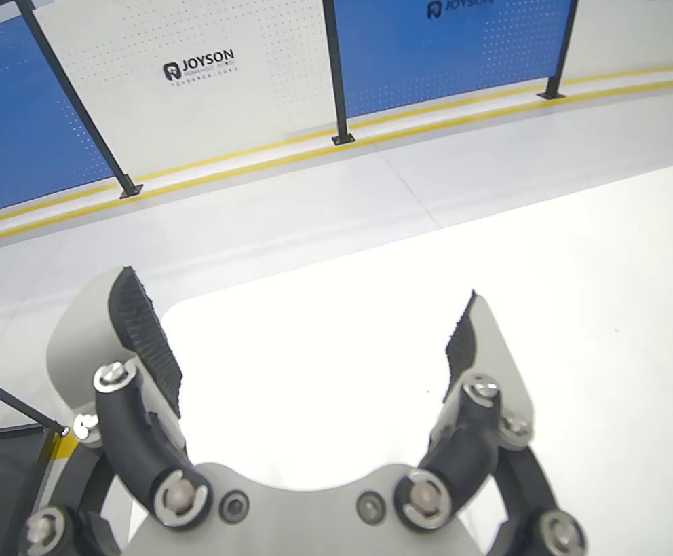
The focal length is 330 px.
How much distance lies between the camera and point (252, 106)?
1.872 meters

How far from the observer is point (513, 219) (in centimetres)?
43.7

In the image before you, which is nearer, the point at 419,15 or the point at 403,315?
the point at 403,315

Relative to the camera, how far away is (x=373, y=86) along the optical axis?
196.2 cm

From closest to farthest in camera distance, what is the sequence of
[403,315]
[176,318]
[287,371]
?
[287,371] < [403,315] < [176,318]

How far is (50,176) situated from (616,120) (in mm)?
3437

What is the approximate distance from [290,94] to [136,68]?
844 millimetres

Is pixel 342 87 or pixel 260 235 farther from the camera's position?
pixel 342 87

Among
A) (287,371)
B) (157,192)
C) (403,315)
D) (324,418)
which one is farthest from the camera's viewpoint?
(157,192)

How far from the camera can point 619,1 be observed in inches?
74.78

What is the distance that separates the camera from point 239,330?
36.0cm

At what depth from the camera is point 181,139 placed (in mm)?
1903

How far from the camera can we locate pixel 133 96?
1.685 m

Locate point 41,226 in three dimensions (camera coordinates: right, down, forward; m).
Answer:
(-1.984, -0.350, 1.973)

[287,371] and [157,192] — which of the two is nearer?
[287,371]

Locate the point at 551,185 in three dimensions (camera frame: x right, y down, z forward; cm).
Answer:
(101.4, -43.5, 157.0)

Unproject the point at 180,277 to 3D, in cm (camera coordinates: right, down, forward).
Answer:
(-73.8, -0.3, 148.4)

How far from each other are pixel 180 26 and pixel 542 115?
2.139 meters

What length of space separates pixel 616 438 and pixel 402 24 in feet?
7.064

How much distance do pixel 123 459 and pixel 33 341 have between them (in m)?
1.839

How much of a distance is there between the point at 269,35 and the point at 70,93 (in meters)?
1.127

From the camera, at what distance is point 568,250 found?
38.7 cm

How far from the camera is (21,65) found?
143.1 centimetres
